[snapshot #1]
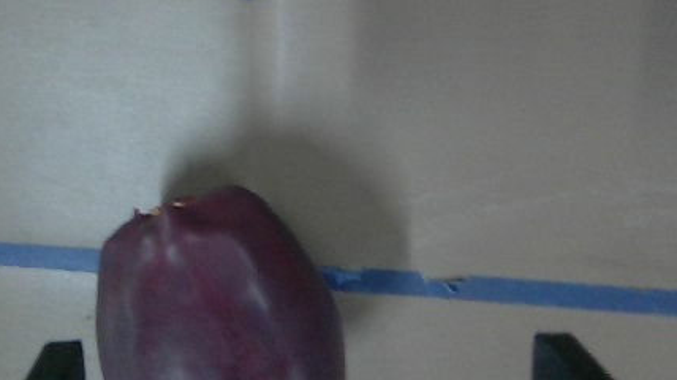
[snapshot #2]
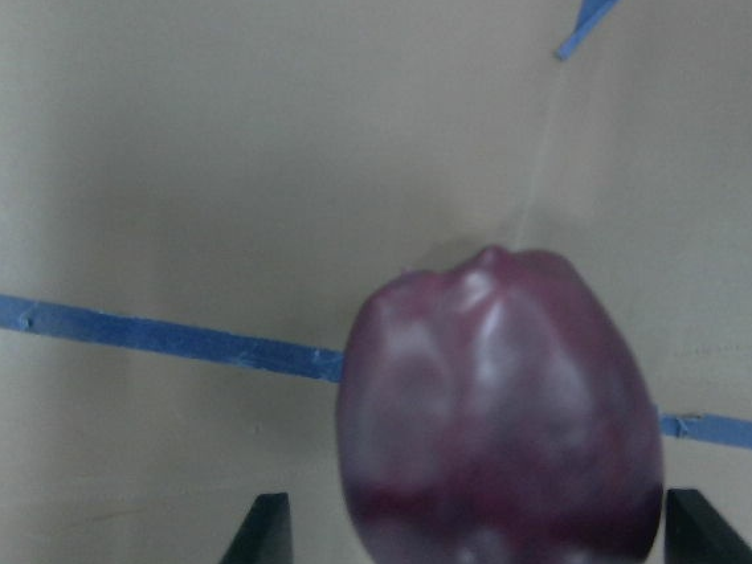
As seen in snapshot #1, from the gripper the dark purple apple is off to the left.
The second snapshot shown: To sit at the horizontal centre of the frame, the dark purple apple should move left.
